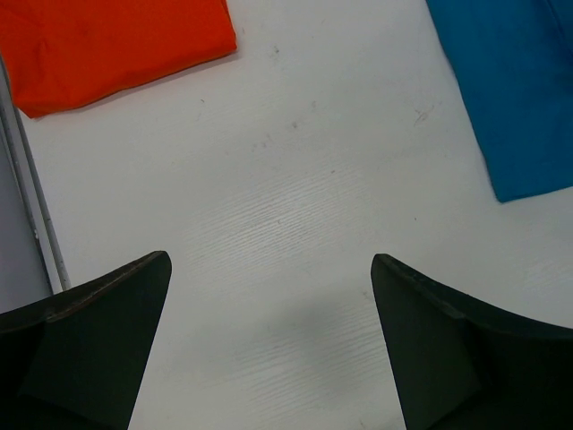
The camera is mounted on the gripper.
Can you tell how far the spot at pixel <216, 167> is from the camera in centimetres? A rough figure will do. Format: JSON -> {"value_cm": 36}
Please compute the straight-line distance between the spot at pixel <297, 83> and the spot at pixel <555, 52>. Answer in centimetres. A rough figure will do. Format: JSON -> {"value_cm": 26}
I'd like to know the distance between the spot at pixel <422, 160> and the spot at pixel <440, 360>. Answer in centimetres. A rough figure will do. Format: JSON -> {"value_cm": 30}
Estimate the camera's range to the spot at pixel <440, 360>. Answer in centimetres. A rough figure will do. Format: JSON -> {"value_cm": 9}
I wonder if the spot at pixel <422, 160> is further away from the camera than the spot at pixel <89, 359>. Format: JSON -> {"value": true}
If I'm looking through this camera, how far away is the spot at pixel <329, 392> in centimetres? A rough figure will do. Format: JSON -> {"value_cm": 33}
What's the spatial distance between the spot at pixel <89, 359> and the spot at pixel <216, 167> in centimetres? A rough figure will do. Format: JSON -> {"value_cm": 29}
